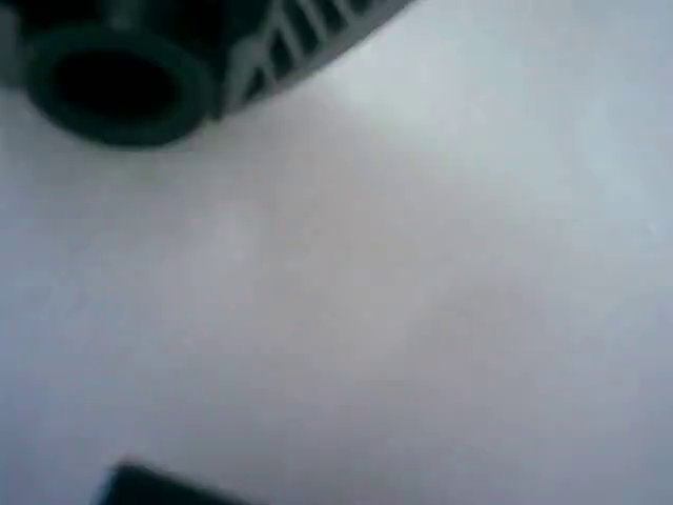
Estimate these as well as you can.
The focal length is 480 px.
**Question:** I'd like the distance from the camera to the surface at (329, 121). (Unit: centimeters) Return JSON.
**Answer:** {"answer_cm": 11.3}

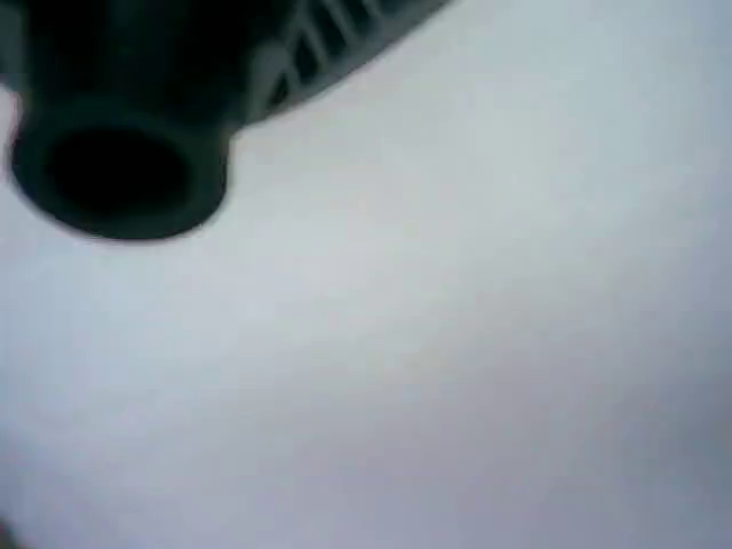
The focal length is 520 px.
**Question:** I'd like the distance from the camera to the surface at (721, 518). (Unit: centimeters) Return JSON.
**Answer:** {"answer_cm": 19.1}

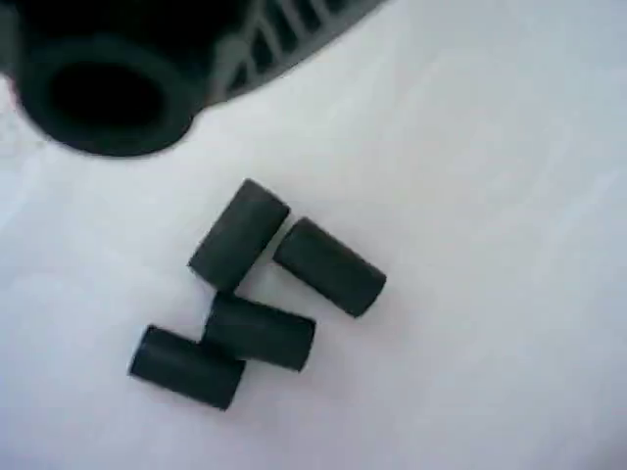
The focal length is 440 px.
**Question:** I'd like the distance from the camera to the surface at (324, 323). (Unit: centimeters) Return JSON.
**Answer:** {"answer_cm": 31.9}

